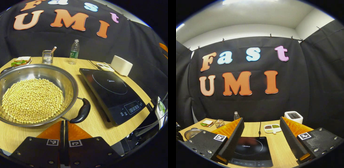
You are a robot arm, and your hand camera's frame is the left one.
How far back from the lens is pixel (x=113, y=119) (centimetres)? 18 cm
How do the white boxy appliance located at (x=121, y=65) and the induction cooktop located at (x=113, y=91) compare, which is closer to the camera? the induction cooktop
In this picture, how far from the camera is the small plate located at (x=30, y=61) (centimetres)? 43 cm
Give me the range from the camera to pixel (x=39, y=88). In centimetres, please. 23 cm
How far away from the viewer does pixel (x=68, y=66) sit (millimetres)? 516 mm
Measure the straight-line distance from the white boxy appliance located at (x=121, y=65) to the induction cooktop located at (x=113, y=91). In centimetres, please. 47 cm
